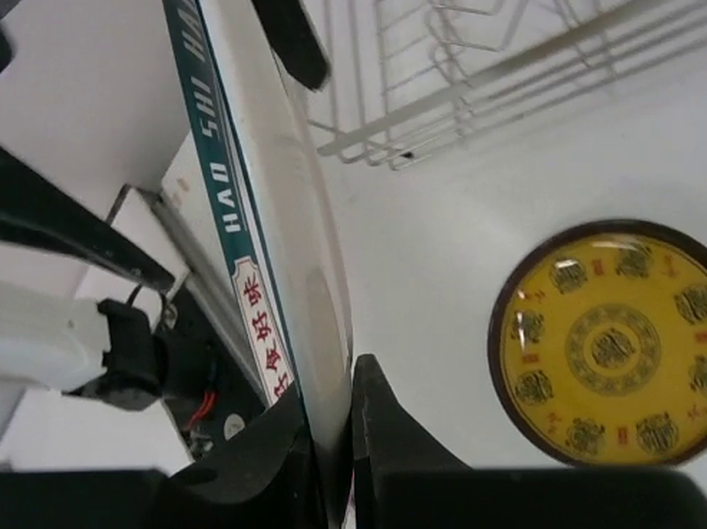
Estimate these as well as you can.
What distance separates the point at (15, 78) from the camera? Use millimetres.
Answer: Roughly 624mm from the viewpoint.
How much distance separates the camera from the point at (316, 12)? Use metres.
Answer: Looks like 0.565m.
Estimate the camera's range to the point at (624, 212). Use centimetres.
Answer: Maybe 35.0cm.
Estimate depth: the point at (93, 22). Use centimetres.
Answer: That's 64.1cm.
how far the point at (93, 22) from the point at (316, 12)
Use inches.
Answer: The distance is about 10.3in.
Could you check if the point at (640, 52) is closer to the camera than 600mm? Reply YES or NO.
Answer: YES
